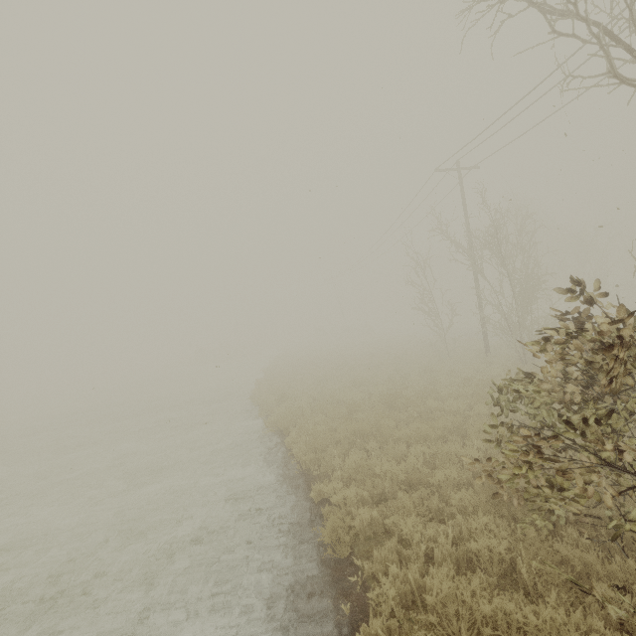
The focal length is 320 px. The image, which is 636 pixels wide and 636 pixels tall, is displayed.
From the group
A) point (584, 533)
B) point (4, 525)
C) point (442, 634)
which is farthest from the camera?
point (4, 525)

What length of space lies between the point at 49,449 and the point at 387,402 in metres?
16.3

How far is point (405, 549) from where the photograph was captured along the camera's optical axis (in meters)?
5.25

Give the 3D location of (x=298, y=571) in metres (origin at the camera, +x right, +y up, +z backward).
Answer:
(-0.32, -4.17, -5.22)

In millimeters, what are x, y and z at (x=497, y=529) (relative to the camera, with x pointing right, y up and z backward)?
(2701, -3180, -4789)

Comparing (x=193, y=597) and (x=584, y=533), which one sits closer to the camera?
(x=584, y=533)

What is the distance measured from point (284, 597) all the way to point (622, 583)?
437 centimetres

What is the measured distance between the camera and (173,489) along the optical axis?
9453 mm

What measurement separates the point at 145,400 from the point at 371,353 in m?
19.4

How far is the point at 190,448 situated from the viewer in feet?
41.5

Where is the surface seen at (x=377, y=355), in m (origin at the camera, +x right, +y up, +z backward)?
(5.05, -3.18, -27.14)

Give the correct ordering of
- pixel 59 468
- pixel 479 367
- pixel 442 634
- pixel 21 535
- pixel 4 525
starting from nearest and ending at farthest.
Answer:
pixel 442 634, pixel 21 535, pixel 4 525, pixel 59 468, pixel 479 367

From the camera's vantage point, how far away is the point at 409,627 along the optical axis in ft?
12.9

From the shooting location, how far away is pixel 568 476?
12.3 ft

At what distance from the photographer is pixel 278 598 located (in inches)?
189

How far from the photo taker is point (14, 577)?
666cm

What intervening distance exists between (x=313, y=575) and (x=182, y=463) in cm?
789

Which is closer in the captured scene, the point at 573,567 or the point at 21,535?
the point at 573,567

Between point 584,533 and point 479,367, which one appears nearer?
point 584,533
